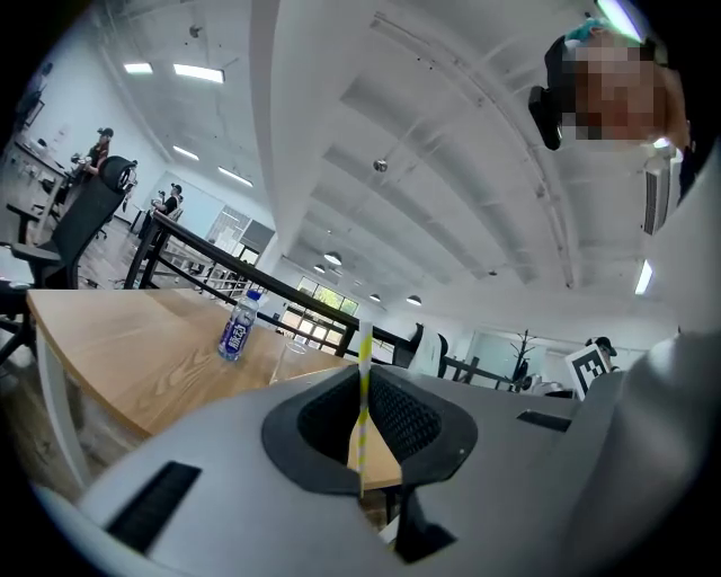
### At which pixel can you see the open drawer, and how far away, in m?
open drawer not visible

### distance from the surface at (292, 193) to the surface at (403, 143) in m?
2.28 meters

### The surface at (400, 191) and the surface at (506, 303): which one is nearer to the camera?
the surface at (400, 191)

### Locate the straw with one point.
(363, 389)

